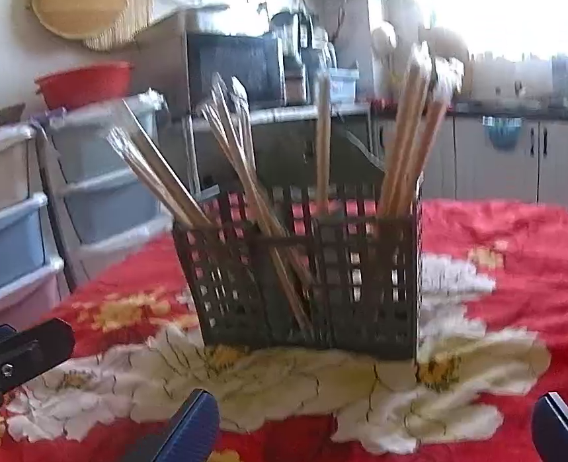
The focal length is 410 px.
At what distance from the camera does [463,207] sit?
58.5 cm

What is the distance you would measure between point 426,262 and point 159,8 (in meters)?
1.483

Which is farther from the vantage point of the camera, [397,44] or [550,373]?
[397,44]

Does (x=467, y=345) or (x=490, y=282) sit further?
(x=490, y=282)

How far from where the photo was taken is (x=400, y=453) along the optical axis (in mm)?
182

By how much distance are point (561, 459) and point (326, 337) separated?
21.2 cm

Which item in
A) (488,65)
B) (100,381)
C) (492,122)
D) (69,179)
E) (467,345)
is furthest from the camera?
(488,65)

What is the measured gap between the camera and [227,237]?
28.3 cm

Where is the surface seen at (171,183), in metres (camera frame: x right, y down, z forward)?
(-0.082, -0.036, 0.287)

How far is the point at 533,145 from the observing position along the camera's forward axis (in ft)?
5.109

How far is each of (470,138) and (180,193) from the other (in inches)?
69.85

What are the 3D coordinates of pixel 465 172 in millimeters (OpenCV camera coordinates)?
(855, -301, 1799)

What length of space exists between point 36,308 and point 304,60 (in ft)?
4.675

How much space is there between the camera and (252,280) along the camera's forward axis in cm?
28.6

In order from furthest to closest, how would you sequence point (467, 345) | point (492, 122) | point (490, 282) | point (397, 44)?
point (397, 44), point (492, 122), point (490, 282), point (467, 345)

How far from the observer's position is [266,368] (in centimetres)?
27.1

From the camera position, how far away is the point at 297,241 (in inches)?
10.36

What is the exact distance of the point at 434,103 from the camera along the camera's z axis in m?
0.193

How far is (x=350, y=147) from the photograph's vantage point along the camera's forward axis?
1.000 feet

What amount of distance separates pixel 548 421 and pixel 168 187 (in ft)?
0.886

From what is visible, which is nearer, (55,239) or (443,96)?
(443,96)

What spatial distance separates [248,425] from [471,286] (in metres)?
0.234

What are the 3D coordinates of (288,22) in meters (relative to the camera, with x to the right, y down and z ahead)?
(-0.022, -0.860, 1.525)
